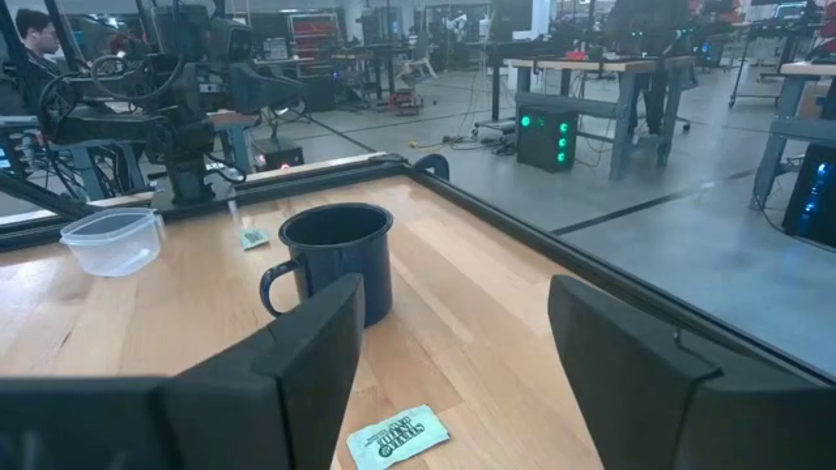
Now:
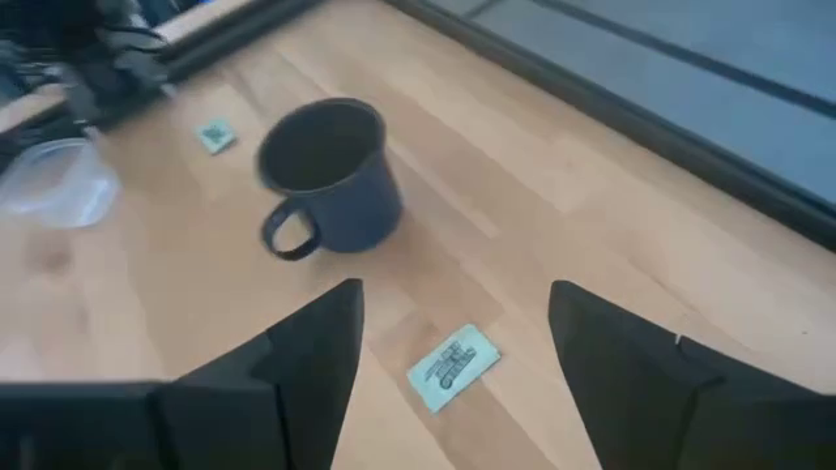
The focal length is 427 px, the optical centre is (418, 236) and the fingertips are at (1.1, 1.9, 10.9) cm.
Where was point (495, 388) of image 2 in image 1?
[435, 465]
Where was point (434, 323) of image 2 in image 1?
[390, 398]
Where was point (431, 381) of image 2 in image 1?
[371, 447]
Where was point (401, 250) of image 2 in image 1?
[379, 336]
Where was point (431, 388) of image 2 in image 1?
[369, 453]
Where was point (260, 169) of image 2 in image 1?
[280, 234]
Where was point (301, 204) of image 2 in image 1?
[303, 262]
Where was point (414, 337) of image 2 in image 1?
[367, 407]
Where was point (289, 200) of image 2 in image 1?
[294, 258]
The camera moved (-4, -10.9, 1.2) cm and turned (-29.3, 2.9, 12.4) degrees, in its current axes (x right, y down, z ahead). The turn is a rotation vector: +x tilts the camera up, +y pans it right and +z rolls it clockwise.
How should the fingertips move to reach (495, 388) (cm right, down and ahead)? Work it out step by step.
In image 1: (435, 465)
Lens distortion: small
Without the rotation = (435, 465) rotated by (29.3, -2.9, -12.4) degrees = (433, 224)
Parallax in y = 224 - 388 = -164 px
Pixels from centre = 224 - 236 = -12 px
Depth = (focal length · move down - pixels from centre · move ahead) / parallax = (427 · (-10.9) - (-12) · 1.2) / (-164) = (-4654.3 - (-14.4)) / (-164) = -4639.9 / (-164) = 28.3 cm
Right of the camera ≈ 5.2 cm
Down from the camera ≈ 10.2 cm
Offset = (right, down, depth) - fingertips = (5.2, 10.2, 28.3) - (1.1, 1.9, 10.9) = (4.1, 8.3, 17.4) cm
Is that point where the fingertips would close? no
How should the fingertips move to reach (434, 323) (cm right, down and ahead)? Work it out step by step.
In image 1: (390, 398)
Lens distortion: small
Without the rotation = (390, 398) rotated by (29.3, -2.9, -12.4) degrees = (381, 178)
Parallax in y = 178 - 323 = -145 px
Pixels from centre = 178 - 236 = -58 px
Depth = (focal length · move down - pixels from centre · move ahead) / parallax = (427 · (-10.9) - (-58) · 1.2) / (-145) = (-4654.3 - (-69.6)) / (-145) = -4584.7 / (-145) = 31.6 cm
Right of the camera = (x - centre x) · depth / focal length = (434 - 418) · 31.6 / 427 = 1.2 cm
Down from the camera = (y - centre y) · depth / focal length = (323 - 236) · 31.6 / 427 = 6.4 cm
Offset = (right, down, depth) - fingertips = (1.2, 6.4, 31.6) - (1.1, 1.9, 10.9) = (0.1, 4.5, 20.7) cm
Is that point where the fingertips would close? no
